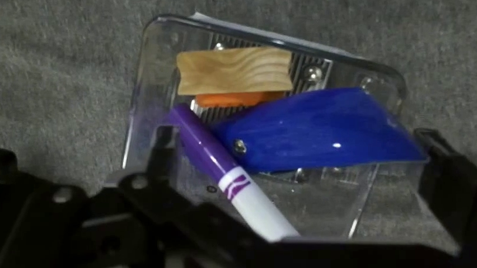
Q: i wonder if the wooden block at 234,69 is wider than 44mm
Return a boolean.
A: False
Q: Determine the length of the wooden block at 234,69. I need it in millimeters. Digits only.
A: 50
